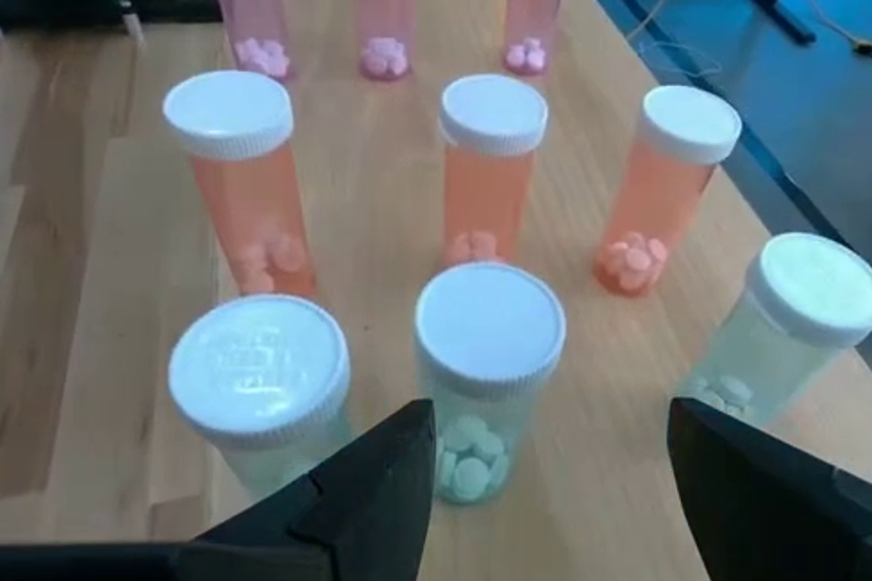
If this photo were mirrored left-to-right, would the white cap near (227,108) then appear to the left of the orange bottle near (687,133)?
no
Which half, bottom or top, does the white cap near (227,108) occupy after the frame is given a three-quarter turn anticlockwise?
top
